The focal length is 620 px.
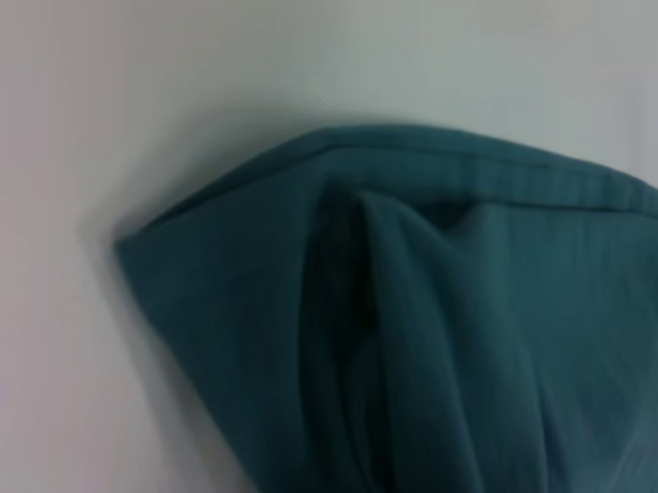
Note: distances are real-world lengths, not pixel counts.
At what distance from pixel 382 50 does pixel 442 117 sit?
0.148 ft

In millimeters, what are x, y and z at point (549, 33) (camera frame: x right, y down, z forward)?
(125, -120, 349)

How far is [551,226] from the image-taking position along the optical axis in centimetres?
33.4

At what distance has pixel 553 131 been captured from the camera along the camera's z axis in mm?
348

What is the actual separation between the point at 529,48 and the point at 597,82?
9.9 centimetres

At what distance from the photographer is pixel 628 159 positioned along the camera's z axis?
0.442 metres

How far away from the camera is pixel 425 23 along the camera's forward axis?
0.257m

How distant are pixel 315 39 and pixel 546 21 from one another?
0.641 ft

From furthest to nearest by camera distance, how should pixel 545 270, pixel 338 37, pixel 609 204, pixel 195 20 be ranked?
pixel 609 204 → pixel 545 270 → pixel 338 37 → pixel 195 20

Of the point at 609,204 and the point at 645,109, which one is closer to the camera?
the point at 609,204

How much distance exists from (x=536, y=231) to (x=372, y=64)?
0.142m

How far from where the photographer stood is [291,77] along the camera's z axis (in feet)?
0.659

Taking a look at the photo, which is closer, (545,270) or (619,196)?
(545,270)

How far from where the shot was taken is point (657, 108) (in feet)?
1.645

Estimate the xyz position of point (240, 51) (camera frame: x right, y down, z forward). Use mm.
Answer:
(-24, -59, 186)

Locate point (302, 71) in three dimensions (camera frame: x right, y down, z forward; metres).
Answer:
(-0.006, -0.058, 0.204)

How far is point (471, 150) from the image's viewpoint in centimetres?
28.1

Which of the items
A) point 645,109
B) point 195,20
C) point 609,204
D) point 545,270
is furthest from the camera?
point 645,109

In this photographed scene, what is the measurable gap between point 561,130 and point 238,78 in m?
0.235

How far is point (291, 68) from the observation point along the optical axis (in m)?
0.201

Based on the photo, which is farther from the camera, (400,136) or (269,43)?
(400,136)

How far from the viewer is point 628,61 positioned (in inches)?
17.78

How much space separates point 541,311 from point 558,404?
4.7 centimetres
